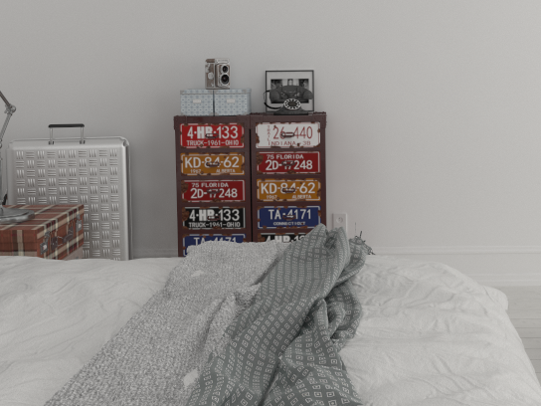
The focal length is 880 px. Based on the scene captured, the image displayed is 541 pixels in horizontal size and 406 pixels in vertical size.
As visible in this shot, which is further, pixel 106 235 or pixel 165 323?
pixel 106 235

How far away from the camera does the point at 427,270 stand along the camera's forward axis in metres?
2.78

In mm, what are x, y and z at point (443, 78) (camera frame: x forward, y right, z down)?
(4542, 902, -652)

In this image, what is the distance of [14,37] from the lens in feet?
15.3

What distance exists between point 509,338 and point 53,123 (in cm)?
311

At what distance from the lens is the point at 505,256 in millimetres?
4652

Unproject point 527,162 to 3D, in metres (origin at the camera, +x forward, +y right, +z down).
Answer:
(4.58, 1.35, -0.21)

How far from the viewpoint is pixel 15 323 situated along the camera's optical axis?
2275mm

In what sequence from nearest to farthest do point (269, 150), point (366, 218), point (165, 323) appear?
point (165, 323)
point (269, 150)
point (366, 218)

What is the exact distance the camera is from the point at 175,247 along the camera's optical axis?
478 cm

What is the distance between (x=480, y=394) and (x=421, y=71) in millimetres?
3017

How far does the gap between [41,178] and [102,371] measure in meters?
2.80

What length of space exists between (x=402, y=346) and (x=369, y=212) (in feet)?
8.95

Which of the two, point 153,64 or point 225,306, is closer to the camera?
point 225,306

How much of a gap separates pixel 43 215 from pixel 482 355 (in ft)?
7.69

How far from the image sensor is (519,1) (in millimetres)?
4455

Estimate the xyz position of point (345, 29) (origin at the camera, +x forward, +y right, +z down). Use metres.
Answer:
(4.54, 0.39, -0.91)

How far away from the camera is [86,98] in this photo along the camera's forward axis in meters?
4.69

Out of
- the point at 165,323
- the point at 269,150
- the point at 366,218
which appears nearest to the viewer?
the point at 165,323

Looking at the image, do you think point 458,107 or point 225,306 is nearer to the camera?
point 225,306

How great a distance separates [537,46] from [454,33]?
1.43 ft

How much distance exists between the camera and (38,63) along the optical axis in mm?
4677

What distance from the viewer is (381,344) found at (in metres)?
1.99
